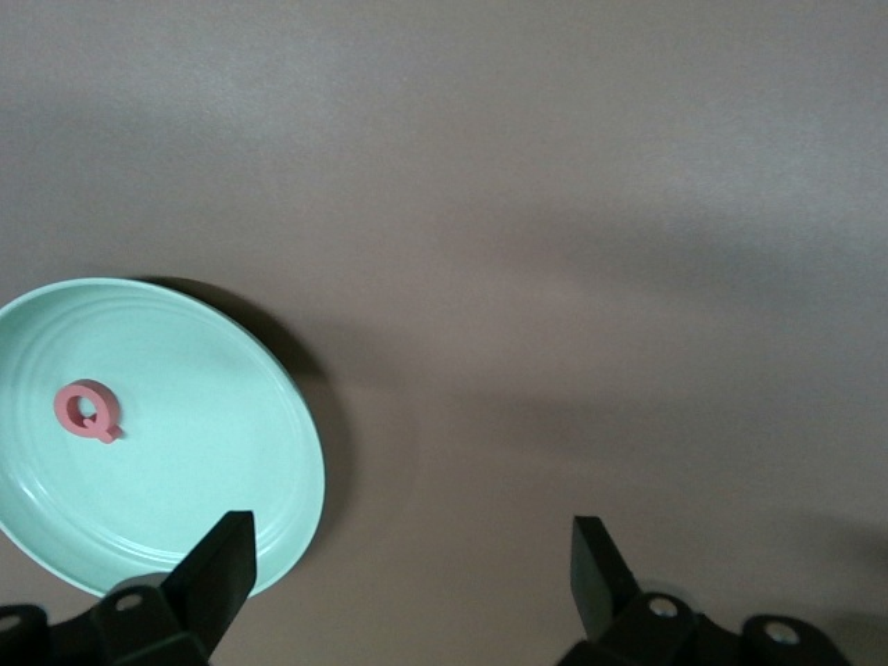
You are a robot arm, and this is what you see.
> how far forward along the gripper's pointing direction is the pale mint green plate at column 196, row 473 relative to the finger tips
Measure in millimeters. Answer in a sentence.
Measured along the approach axis, the fingertips are short of the pale mint green plate at column 196, row 473 by 143 mm.
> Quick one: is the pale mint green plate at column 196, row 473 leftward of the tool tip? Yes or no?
yes
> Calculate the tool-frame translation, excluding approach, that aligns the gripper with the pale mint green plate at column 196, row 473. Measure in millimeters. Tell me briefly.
Move 136 mm left and 29 mm down.
